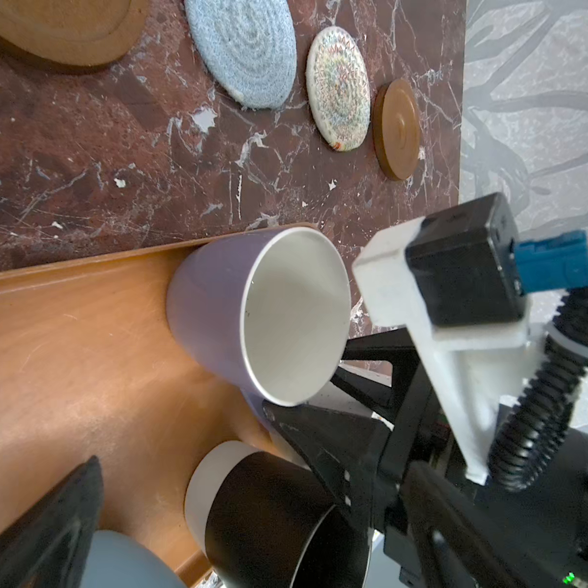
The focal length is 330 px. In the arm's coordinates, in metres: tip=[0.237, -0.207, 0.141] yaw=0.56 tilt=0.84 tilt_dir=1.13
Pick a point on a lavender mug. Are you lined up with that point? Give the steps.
Lavender mug: at (217, 306)
Where the gripper would land if it went straight down: (92, 379)
Error right in the image ~ 0.037 m
Error up in the image ~ 0.040 m
Image right, in the arm's axes = (cos(yaw), sin(yaw)) = (cos(0.56), sin(0.56)) = (0.847, 0.531)
Image up, in the arm's axes = (-sin(yaw), cos(yaw)) = (-0.531, 0.847)
Move = error right * image right + error up * image up = 0.037 * (0.847, 0.531) + 0.040 * (-0.531, 0.847) = (0.010, 0.054) m
Target = tip + move = (0.237, -0.207) + (0.010, 0.054) = (0.247, -0.153) m
Length of the move = sqrt(0.010**2 + 0.054**2) = 0.055 m
Lined up (within 0.02 m)? 0.055 >= 0.02, so no
